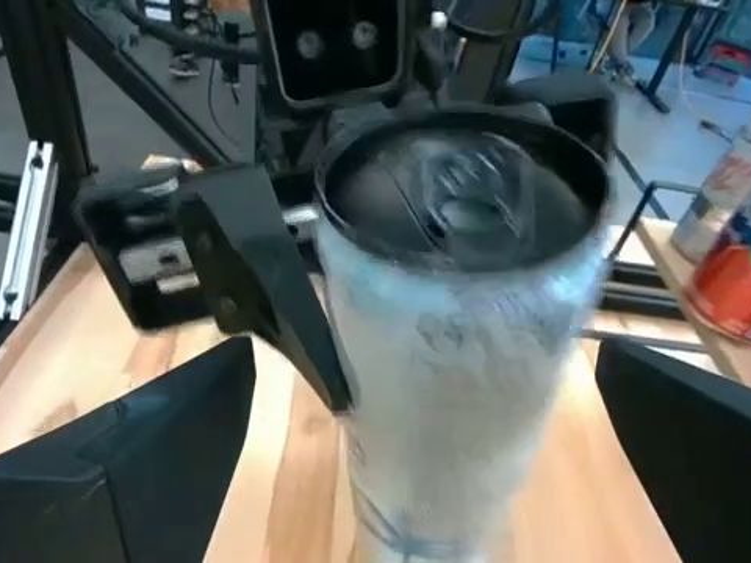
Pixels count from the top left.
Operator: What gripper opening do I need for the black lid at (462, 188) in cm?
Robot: 5 centimetres
